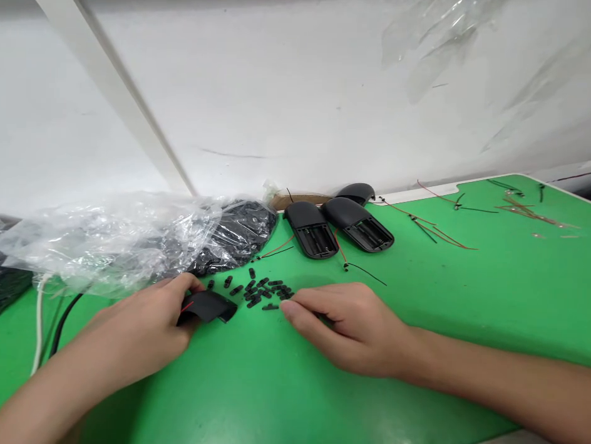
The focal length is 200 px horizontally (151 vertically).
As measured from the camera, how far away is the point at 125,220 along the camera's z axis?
218 mm

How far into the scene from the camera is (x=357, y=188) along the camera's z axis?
0.40 metres

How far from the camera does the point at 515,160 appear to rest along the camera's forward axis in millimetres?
573

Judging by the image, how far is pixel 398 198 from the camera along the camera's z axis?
417mm

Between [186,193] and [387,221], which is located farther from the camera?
[387,221]

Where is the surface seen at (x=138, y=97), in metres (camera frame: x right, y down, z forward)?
(-0.159, -0.166, 0.182)

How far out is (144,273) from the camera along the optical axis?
22.4cm

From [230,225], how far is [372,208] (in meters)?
0.27

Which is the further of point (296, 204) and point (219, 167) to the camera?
point (296, 204)

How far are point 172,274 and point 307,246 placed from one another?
0.637 ft

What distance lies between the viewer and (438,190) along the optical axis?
1.469 feet

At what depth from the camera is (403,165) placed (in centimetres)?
42.4

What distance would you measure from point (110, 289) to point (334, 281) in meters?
0.27

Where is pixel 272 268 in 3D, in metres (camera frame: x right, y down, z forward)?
(-0.035, 0.089, 0.286)

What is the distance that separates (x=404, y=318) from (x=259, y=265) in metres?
0.19

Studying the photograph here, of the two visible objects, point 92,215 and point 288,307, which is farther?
point 92,215

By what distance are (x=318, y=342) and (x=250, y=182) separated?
0.961ft

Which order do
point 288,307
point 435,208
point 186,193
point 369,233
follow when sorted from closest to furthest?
point 288,307 → point 186,193 → point 369,233 → point 435,208

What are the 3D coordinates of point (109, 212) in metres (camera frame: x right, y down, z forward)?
(-0.219, -0.015, 0.207)

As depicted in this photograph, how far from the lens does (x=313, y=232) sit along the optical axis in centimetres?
32.2

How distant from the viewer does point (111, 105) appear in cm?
17.7

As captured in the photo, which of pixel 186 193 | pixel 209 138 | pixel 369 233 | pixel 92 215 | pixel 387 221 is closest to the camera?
pixel 92 215

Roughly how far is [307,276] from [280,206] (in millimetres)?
180
